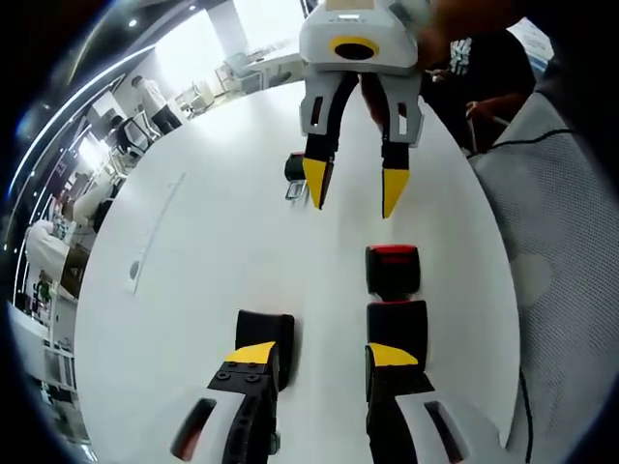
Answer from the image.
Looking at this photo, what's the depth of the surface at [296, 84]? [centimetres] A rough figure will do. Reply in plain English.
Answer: That's 48 centimetres.
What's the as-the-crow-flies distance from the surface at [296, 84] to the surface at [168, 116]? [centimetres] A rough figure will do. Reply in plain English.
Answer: About 273 centimetres apart.
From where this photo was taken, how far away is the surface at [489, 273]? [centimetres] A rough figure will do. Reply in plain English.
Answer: Approximately 16 centimetres.
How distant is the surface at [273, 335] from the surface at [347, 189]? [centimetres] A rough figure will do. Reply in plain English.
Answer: 18 centimetres
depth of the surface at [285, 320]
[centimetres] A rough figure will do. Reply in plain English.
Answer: Maybe 16 centimetres.
